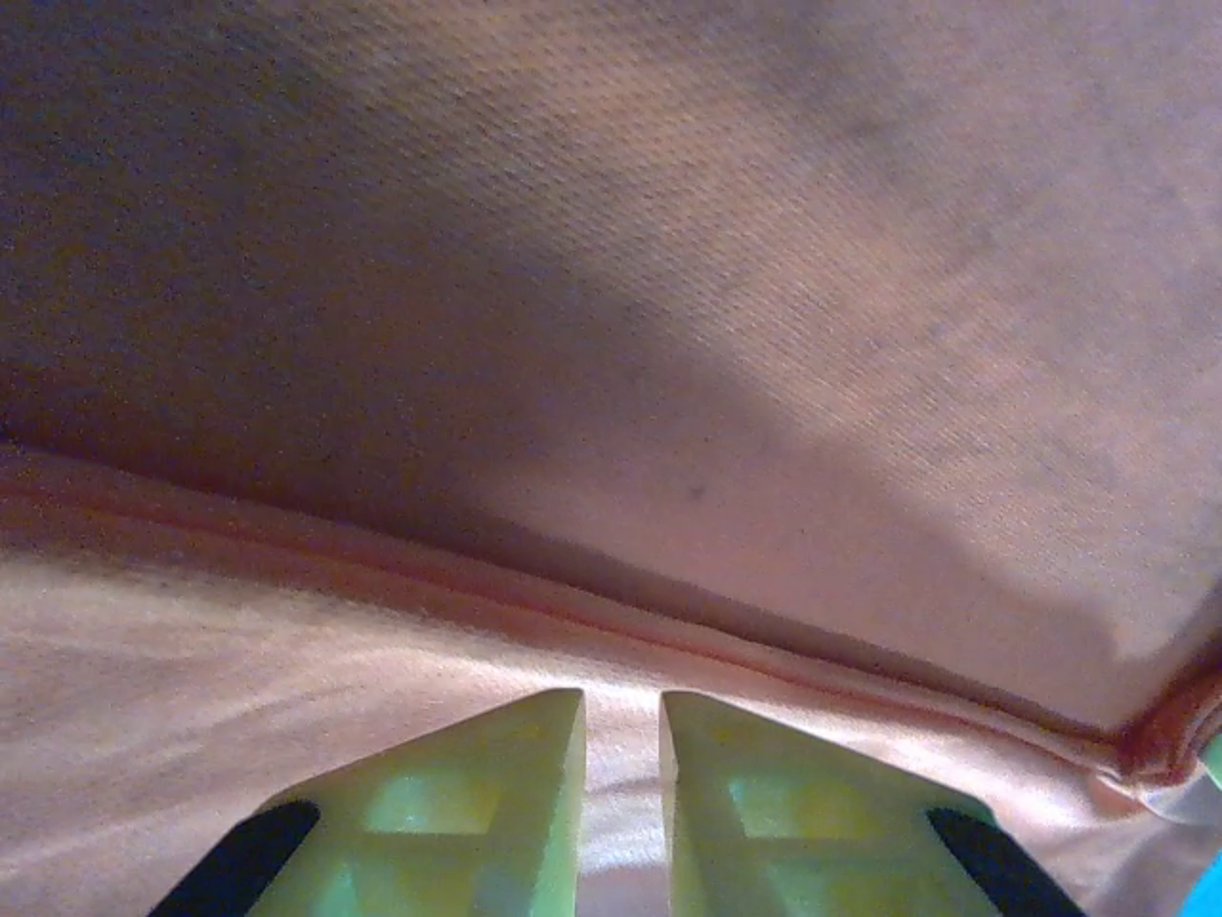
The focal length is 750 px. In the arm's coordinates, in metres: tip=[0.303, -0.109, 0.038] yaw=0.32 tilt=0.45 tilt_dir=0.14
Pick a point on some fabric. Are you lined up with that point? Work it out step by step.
Fabric: at (205, 650)
Where the gripper would land: (550, 603)
Gap right in the image ≈ -0.046 m
Gap up in the image ≈ 0.007 m (measured parallel to the ground, though from here the point appears below the landing spot)
Image right, in the arm's axes = (cos(yaw), sin(yaw)) = (cos(0.32), sin(0.32)) = (0.949, 0.315)
Image up, in the arm's axes = (-sin(yaw), cos(yaw)) = (-0.315, 0.949)
Move = gap right × image right + gap up × image up = -0.046 × (0.949, 0.315) + 0.007 × (-0.315, 0.949) = (-0.046, -0.008) m
Target = tip + move = (0.303, -0.109) + (-0.046, -0.008) = (0.257, -0.117) m
Distance to move = √((-0.046)² + (-0.008)²) = 0.047 m
Lined up (within 0.02 m)? 0.047 ≥ 0.02, so no
